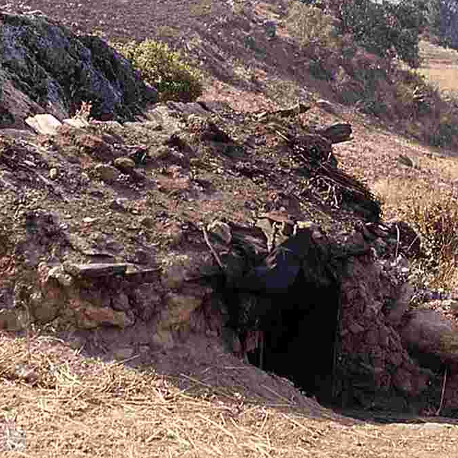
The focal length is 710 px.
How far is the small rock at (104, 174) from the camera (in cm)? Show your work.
Edges: (93, 167), (118, 178)
Actual size ≈ 18.7 cm
Size in the image = sqrt((118 - 93)^2 + (178 - 167)^2) = 27 px
Distance = focal length * actual size / size in the image = 710 * 18.7 / 27 = 491.7 cm
